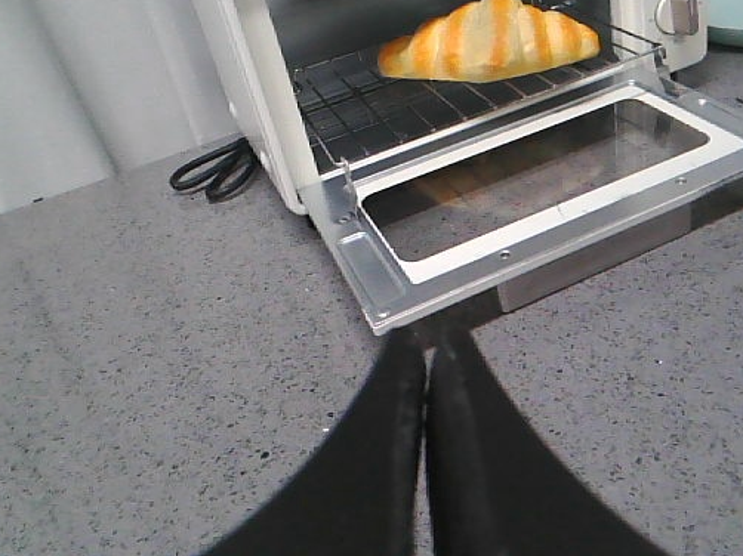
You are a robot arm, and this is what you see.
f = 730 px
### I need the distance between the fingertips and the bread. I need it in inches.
15.4 in

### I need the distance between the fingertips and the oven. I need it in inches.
16.5 in

